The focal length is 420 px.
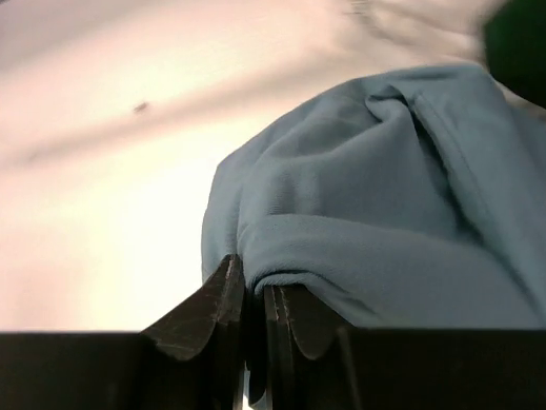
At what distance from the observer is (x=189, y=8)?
0.490 m

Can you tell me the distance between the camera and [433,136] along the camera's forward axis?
257 millimetres

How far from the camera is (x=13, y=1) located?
64.5 centimetres

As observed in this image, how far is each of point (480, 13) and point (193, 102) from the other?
28.9 centimetres

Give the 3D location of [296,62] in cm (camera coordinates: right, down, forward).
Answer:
(2.3, -14.3, 42.0)

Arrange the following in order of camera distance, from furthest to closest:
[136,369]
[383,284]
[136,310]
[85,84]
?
[85,84] > [136,310] > [383,284] > [136,369]

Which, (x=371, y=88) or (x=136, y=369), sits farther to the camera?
(x=371, y=88)

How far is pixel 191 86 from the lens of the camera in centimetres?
46.9

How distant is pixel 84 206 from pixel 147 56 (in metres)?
0.201

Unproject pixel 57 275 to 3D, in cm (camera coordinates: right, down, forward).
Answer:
(-26.8, 8.8, 50.1)

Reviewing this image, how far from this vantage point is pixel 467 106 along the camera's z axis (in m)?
0.261

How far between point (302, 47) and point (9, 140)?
0.452 m

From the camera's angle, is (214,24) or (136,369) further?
(214,24)

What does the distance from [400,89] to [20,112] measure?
555 mm

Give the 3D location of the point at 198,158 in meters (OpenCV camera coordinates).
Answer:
(-0.081, -0.050, 0.448)

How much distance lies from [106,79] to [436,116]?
427 mm

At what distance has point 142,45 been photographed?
51.1 cm

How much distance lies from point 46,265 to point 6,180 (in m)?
0.158

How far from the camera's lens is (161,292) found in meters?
0.437

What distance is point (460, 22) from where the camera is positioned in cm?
34.5

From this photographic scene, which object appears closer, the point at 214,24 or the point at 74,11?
the point at 214,24

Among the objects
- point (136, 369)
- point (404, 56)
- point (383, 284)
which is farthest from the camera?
point (404, 56)

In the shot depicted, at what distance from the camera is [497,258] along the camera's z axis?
0.246 meters
